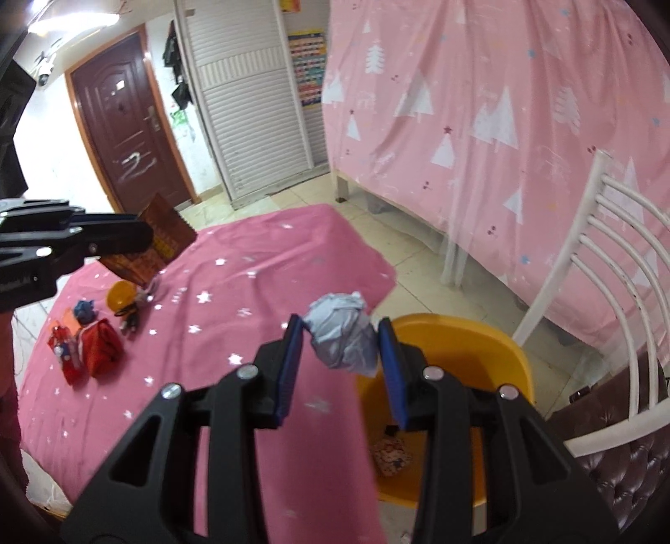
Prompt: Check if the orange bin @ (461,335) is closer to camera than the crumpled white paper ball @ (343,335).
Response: No

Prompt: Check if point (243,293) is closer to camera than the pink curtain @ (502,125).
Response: Yes

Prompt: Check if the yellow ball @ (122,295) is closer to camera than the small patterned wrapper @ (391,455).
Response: Yes

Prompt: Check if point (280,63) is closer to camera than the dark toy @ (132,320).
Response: No

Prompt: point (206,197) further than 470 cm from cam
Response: No

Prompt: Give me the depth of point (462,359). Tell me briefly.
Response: From where the picture was taken, point (462,359) is about 31.1 cm away.

